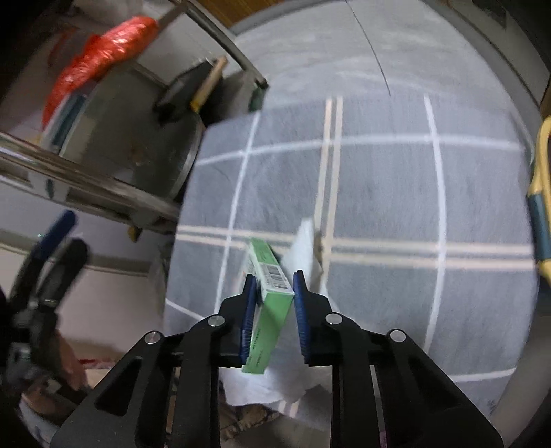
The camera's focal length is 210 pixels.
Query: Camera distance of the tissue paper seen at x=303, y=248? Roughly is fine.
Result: 20 cm
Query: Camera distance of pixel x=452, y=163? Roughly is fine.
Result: 15 cm
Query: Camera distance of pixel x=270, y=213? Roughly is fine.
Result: 25 cm
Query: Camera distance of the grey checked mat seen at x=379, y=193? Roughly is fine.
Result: 19 cm
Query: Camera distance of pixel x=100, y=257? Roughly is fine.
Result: 49 cm
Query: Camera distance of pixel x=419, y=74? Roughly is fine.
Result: 38 cm
